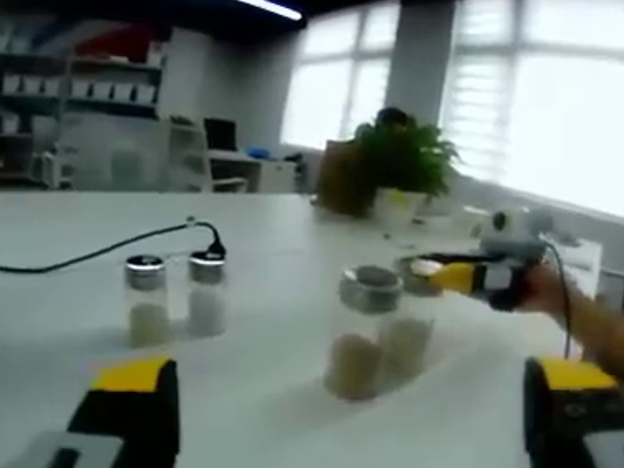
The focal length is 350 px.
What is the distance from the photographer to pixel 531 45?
6.354 feet

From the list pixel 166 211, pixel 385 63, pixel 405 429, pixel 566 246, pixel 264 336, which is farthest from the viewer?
pixel 385 63

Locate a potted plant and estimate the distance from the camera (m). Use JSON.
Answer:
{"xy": [397, 160], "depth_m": 1.034}

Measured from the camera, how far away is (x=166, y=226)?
75.9 cm

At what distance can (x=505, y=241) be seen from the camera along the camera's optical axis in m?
0.364

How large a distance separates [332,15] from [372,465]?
4.463 meters

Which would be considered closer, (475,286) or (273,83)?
(475,286)

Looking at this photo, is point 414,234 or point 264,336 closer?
point 264,336

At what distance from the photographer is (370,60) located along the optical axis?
10.705 ft

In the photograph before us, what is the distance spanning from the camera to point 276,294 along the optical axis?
0.521 metres

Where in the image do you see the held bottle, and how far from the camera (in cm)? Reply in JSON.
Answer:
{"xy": [412, 336], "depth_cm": 34.3}

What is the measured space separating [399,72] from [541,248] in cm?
306.6

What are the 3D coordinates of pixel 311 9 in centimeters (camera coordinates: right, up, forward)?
(-8.8, 293.0, 386.3)

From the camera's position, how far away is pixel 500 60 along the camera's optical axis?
216.9cm

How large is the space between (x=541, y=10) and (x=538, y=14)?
0.043 m

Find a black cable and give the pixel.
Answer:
(40, 269)

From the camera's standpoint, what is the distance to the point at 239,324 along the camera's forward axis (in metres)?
0.419

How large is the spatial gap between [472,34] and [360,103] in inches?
55.07

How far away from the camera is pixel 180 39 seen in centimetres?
435.4

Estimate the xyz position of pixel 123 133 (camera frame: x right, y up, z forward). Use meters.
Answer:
(-0.828, 0.413, 1.297)
